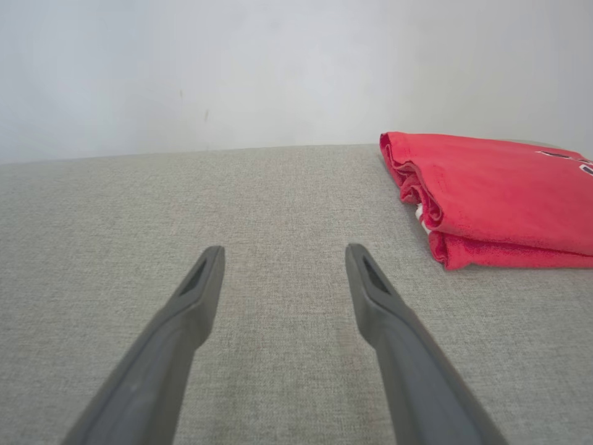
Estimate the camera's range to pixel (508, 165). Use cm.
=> About 24.4 centimetres from the camera.
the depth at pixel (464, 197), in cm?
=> It's about 19.4 centimetres away.
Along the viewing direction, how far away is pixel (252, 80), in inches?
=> Somewhere near 18.8 inches.
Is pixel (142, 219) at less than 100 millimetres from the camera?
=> No
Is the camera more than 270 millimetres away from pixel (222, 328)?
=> No
